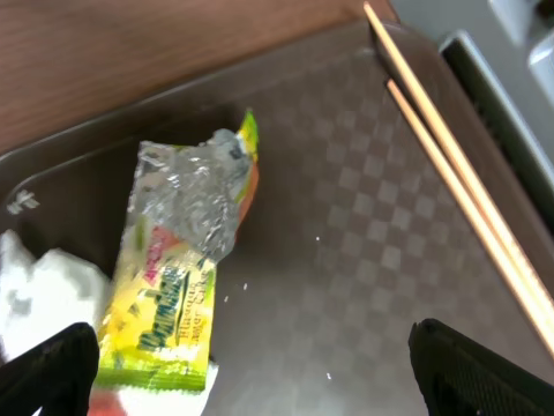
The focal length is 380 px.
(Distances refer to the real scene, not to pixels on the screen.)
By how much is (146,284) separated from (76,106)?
0.381 ft

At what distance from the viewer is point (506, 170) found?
23.4cm

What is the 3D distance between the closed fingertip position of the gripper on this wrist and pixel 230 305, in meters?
0.111

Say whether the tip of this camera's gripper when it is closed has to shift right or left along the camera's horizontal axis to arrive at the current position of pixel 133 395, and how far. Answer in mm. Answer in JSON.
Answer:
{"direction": "left", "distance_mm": 60}

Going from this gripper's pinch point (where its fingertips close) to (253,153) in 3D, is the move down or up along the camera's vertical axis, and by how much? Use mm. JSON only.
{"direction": "up", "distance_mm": 60}

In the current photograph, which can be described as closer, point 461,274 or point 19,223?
point 19,223

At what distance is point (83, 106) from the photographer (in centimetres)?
21.4

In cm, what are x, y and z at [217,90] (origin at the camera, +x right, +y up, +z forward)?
(-3.6, 7.1, 22.5)

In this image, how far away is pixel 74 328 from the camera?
0.275 ft

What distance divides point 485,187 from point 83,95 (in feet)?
0.820

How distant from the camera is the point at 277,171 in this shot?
223mm

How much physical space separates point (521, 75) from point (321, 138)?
0.366 feet

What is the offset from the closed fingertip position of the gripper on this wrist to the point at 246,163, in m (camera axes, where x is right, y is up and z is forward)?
(-0.008, 0.054, 0.079)

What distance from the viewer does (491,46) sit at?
0.218 metres

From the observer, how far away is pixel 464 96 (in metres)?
0.240

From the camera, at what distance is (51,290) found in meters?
0.168

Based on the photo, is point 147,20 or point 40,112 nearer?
point 40,112

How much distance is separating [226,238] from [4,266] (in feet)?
0.348

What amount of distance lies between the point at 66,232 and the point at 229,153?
0.102 metres

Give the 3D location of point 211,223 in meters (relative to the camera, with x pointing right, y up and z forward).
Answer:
(-0.031, -0.007, 0.178)

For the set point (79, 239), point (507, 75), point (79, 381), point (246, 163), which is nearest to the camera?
point (79, 381)

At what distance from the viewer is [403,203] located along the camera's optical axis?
0.758 ft

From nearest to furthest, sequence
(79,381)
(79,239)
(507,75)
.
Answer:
(79,381) → (79,239) → (507,75)

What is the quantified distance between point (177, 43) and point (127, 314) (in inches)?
6.52

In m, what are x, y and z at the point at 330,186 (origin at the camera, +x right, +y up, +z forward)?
(0.031, 0.013, 0.226)

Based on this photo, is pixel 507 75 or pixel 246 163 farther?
pixel 507 75

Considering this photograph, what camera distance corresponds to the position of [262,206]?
21.7cm
